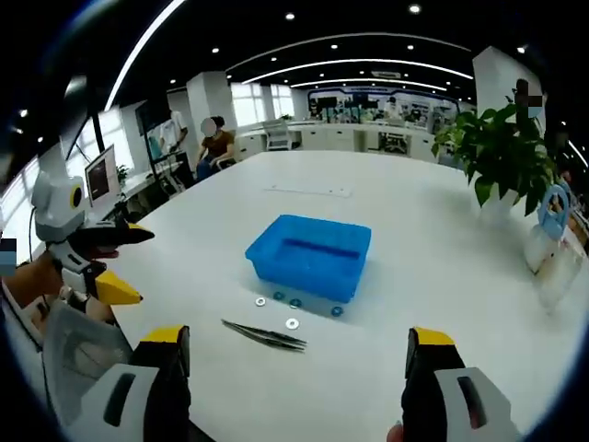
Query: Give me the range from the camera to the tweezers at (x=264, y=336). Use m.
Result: The depth is 0.22 meters.
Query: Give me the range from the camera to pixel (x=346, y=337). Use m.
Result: The depth is 0.21 meters.
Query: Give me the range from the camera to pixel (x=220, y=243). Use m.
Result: The depth is 0.40 meters.
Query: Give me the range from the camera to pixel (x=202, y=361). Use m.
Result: The depth is 0.19 meters.
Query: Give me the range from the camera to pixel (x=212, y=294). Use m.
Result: The depth is 0.28 meters.
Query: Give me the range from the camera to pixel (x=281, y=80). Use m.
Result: The depth is 4.24 meters.
